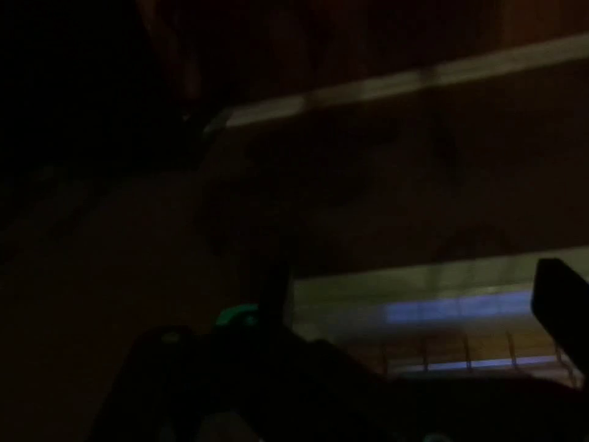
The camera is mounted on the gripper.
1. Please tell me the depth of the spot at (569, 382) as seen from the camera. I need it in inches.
20.2 inches.
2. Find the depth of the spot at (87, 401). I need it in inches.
25.6 inches.
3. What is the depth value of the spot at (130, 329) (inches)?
29.5 inches.
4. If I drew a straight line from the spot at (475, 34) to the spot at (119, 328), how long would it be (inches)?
43.1 inches.
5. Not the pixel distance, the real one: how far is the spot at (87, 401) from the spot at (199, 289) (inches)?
8.8 inches.
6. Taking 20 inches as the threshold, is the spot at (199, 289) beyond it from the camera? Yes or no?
Yes.
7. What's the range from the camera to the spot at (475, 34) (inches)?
45.8 inches.
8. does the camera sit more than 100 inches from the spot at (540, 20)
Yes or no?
No.
